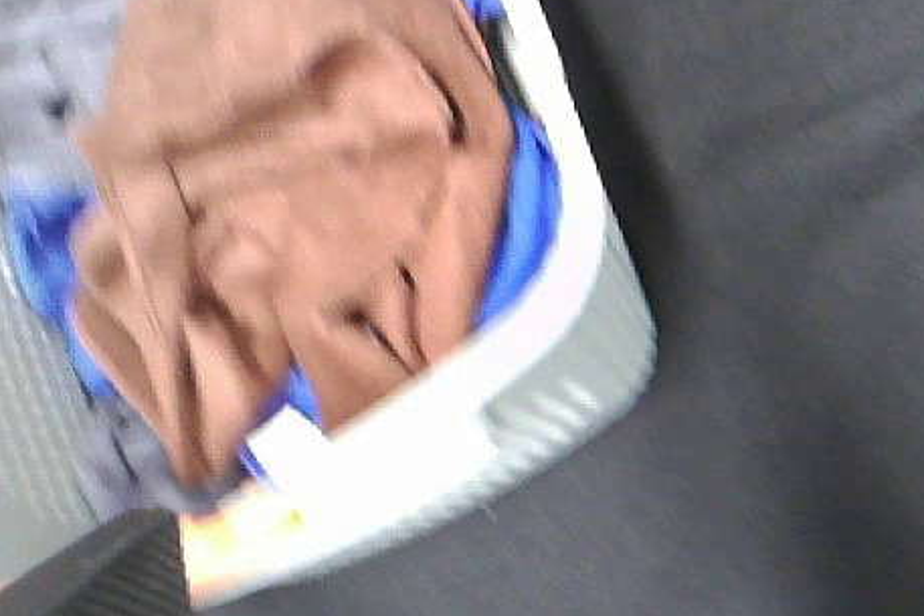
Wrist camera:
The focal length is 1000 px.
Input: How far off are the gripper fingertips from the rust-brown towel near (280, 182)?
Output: I estimate 341 millimetres.
